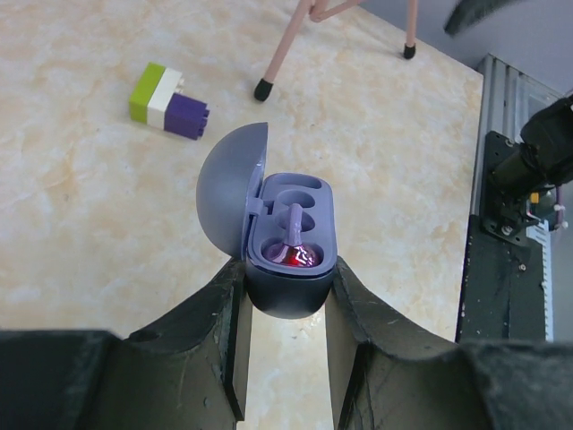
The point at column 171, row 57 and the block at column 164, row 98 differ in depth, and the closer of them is the block at column 164, row 98.
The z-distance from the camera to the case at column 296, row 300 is four inches.
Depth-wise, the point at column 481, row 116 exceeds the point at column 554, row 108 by seven inches.
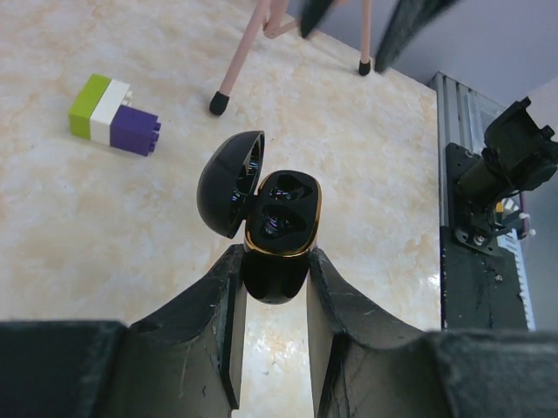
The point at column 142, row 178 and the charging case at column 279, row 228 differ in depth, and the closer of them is the charging case at column 279, row 228.
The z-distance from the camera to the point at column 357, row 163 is twenty inches.
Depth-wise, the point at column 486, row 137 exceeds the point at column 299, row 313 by five inches.
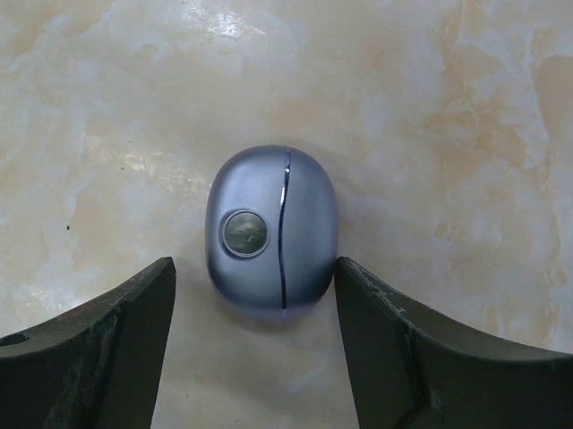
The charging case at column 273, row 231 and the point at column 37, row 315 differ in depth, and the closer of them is the charging case at column 273, row 231.
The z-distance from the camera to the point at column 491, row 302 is six inches.
